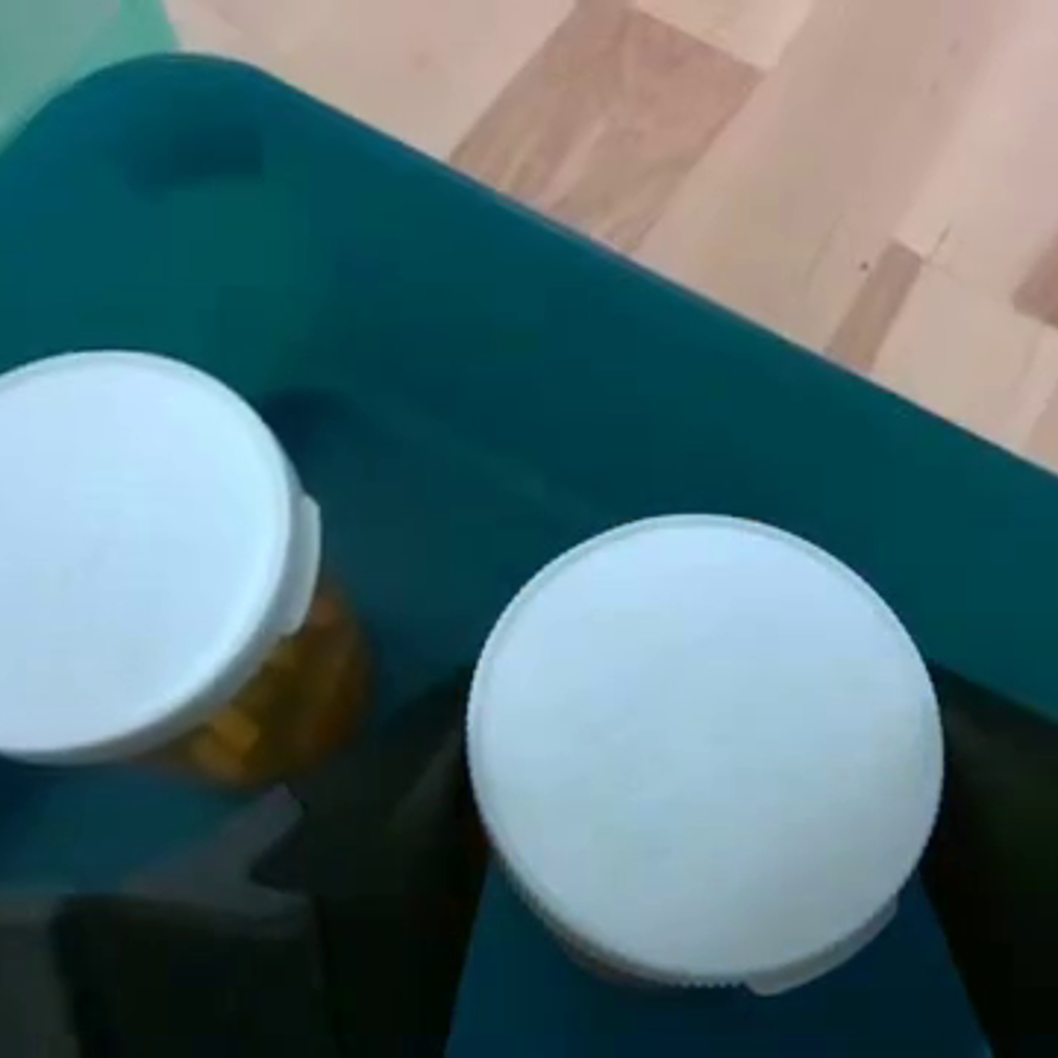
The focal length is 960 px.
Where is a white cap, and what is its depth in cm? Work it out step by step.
Pixel: (703, 733)
Opposite edges: (683, 984), (726, 519)
Apparent size = sqrt((726 - 683)**2 + (984 - 519)**2) = 467 px
Real size ~ 4.5 cm
Distance from the camera = focal length * real size / apparent size = 960 * 4.5 / 467 = 9.3 cm
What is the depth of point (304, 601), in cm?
11.0
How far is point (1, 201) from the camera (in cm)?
11.9
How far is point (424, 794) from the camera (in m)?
0.077
